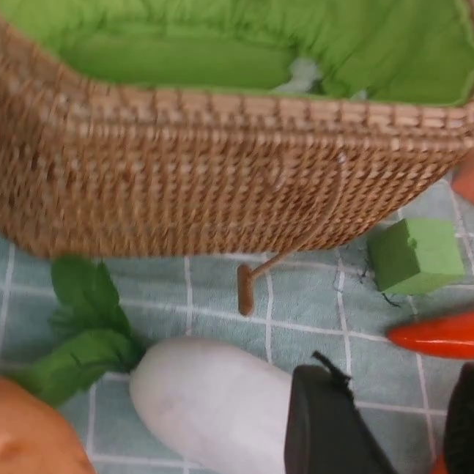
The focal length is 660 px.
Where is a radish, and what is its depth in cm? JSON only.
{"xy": [211, 394], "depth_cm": 29.1}
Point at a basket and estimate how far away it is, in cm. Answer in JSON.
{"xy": [103, 169], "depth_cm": 27.4}
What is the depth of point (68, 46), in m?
0.389
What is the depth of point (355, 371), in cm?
37.0
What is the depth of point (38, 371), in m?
0.296
